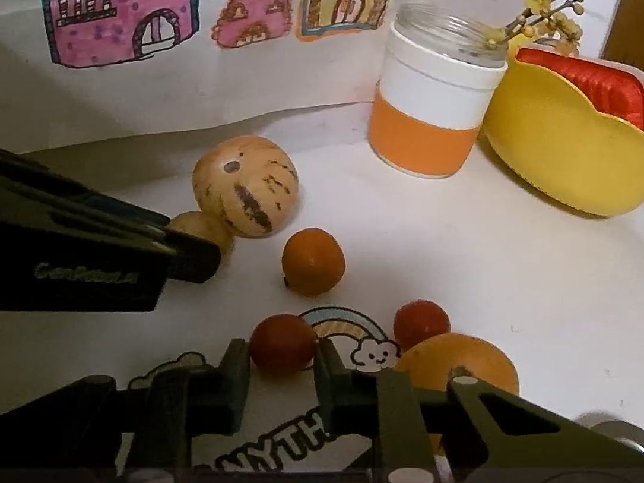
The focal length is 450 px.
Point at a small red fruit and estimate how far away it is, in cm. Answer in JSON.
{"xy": [281, 340], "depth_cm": 15.9}
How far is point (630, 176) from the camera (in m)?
0.240
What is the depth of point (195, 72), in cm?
20.8
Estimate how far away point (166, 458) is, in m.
0.062
